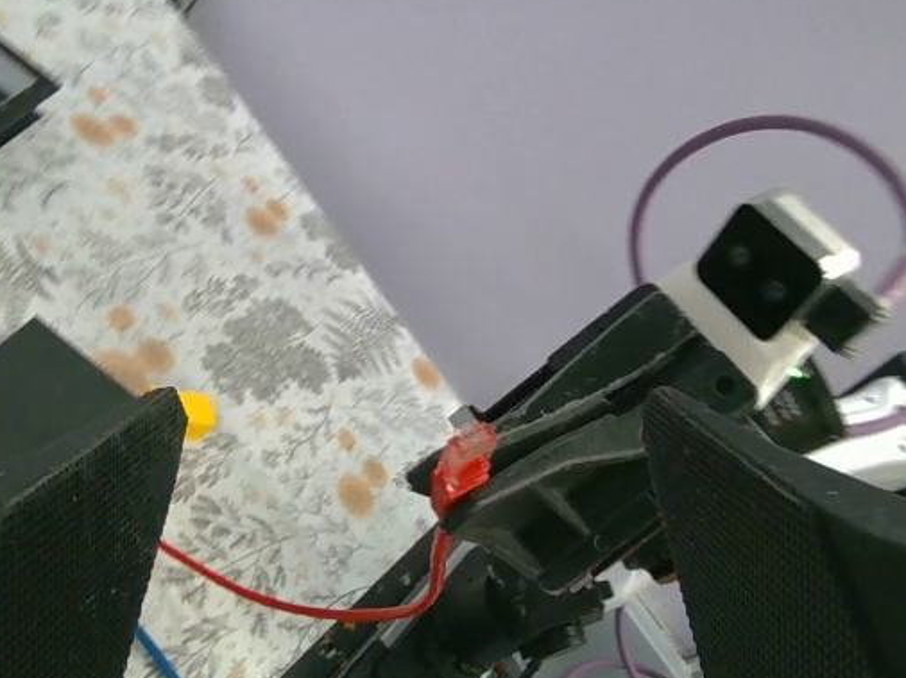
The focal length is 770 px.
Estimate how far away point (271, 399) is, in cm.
65.2
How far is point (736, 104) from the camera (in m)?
0.746
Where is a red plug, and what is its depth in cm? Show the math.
Position in the image: (464, 467)
Edges: (445, 516), (482, 423)
Apparent span = sqrt((482 - 445)^2 + (516 - 423)^2) = 100 px
Real span: about 2.8 cm
Depth = focal length * real span / apparent span = 770 * 2.8 / 100 = 21.6 cm
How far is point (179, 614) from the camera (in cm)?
48.1
